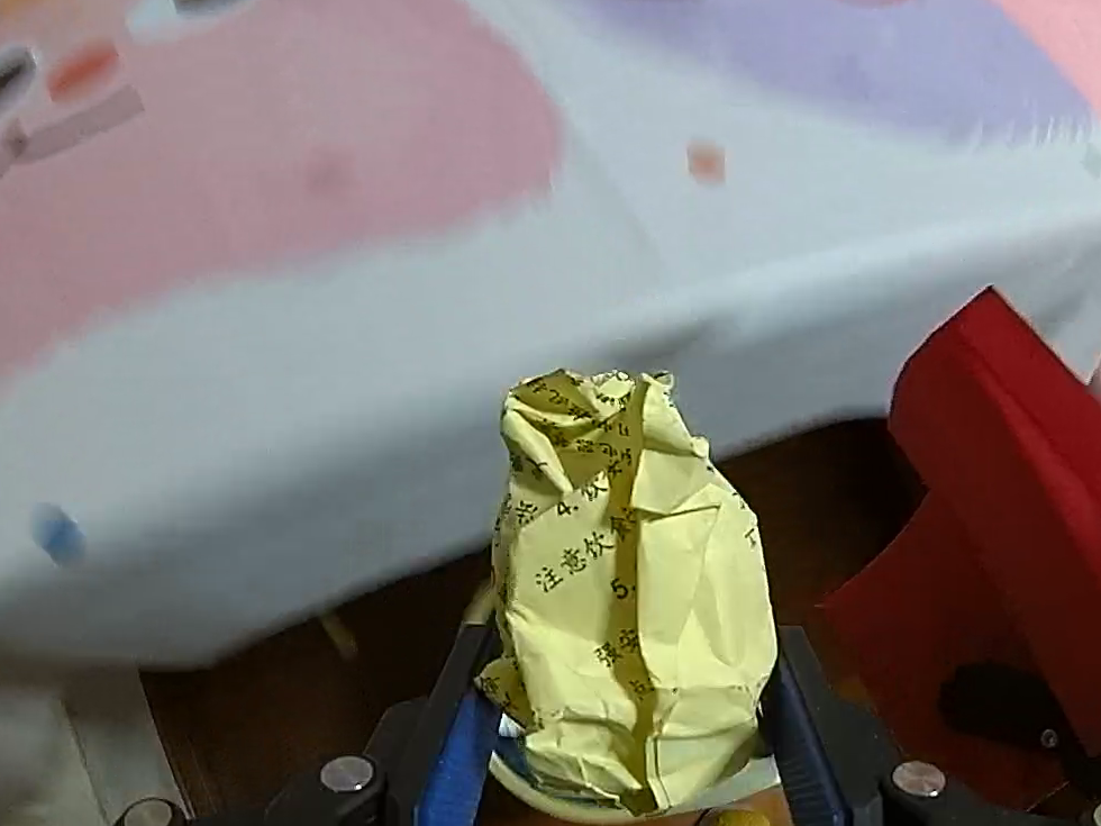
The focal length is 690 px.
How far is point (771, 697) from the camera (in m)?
0.098
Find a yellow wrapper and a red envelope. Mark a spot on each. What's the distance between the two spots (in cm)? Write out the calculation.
Yellow wrapper: at (635, 622), depth ~ 9.1 cm
Red envelope: at (1053, 555), depth ~ 9.8 cm
Offset across the image ~ 7.0 cm
Depth offset = 9.8 - 9.1 = 0.7 cm
Distance = sqrt(offset across the image**2 + depth offset**2) = sqrt(7.0**2 + 0.7**2) = 7.0 cm
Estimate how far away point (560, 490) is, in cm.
9.7
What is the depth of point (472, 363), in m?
0.161
